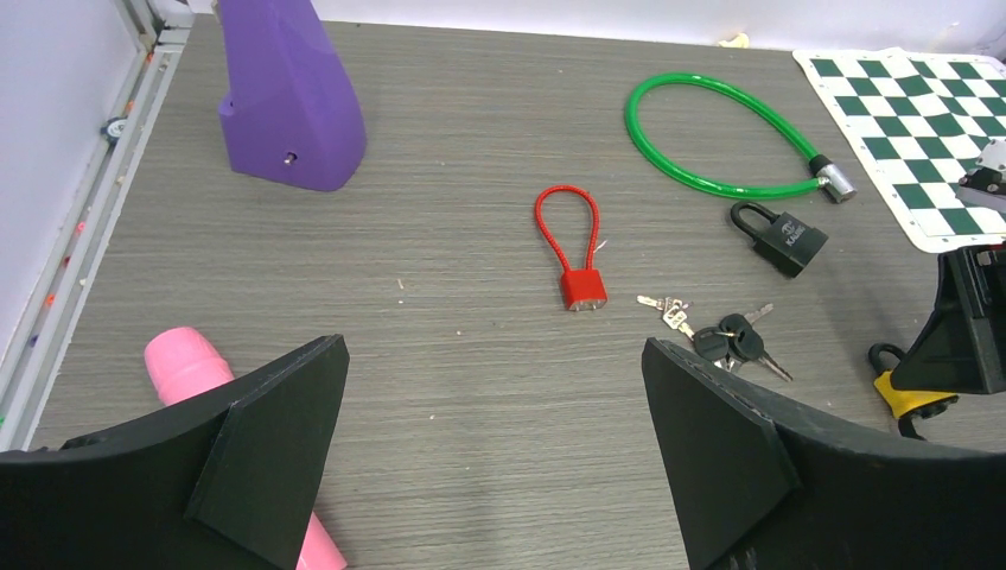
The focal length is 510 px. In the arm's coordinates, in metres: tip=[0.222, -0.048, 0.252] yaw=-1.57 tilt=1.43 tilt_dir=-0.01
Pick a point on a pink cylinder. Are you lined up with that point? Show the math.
Pink cylinder: at (186, 365)
Where the gripper would land if lowered vertically: (458, 500)
Offset right in the image ≈ -0.188 m
Offset up in the image ≈ 0.073 m
Image right, in the arm's axes = (cos(yaw), sin(yaw)) = (cos(-1.57), sin(-1.57)) = (0.001, -1.000)
Image up, in the arm's axes = (-sin(yaw), cos(yaw)) = (1.000, 0.001)
Move = offset right · image right + offset up · image up = -0.188 · (0.001, -1.000) + 0.073 · (1.000, 0.001) = (0.073, 0.188) m
Target = tip + move = (0.222, -0.048) + (0.073, 0.188) = (0.295, 0.140) m
Length of the move = √(0.073² + 0.188²) = 0.202 m
Lined up (within 0.02 m)? 0.202 ≥ 0.02, so no
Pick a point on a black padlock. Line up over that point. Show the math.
Black padlock: at (790, 242)
Where the gripper would land if lowered vertically: (458, 500)
Offset right in the image ≈ 0.302 m
Offset up in the image ≈ 0.228 m
Image right, in the arm's axes = (cos(yaw), sin(yaw)) = (cos(-1.57), sin(-1.57)) = (0.001, -1.000)
Image up, in the arm's axes = (-sin(yaw), cos(yaw)) = (1.000, 0.001)
Move = offset right · image right + offset up · image up = 0.302 · (0.001, -1.000) + 0.228 · (1.000, 0.001) = (0.228, -0.302) m
Target = tip + move = (0.222, -0.048) + (0.228, -0.302) = (0.450, -0.350) m
Length of the move = √(0.228² + (-0.302)²) = 0.378 m
Already lined up (within 0.02 m)? 0.378 ≥ 0.02, so no
